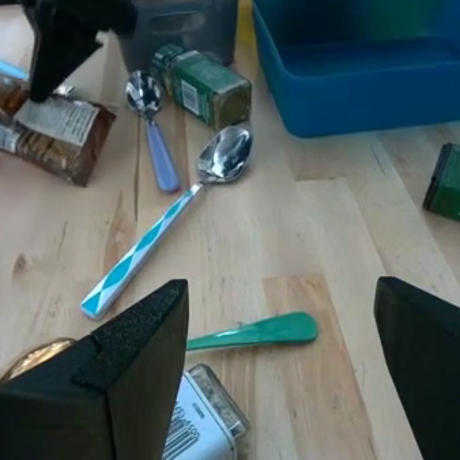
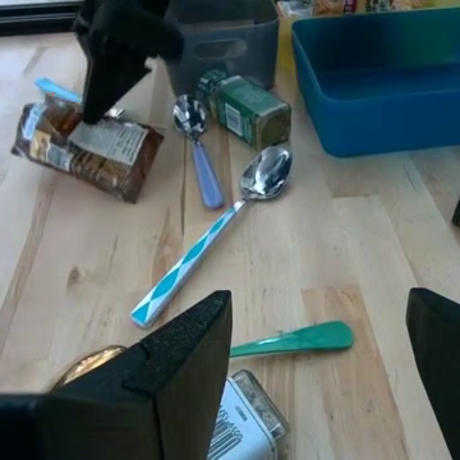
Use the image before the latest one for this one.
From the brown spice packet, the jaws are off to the right as seen in the photo.
